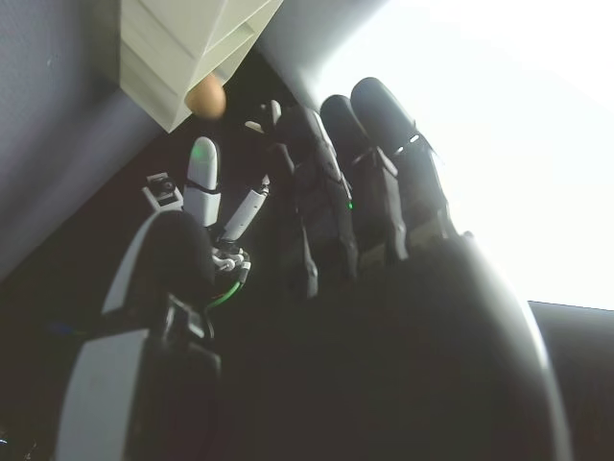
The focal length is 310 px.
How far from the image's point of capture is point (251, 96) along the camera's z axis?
2.461 feet
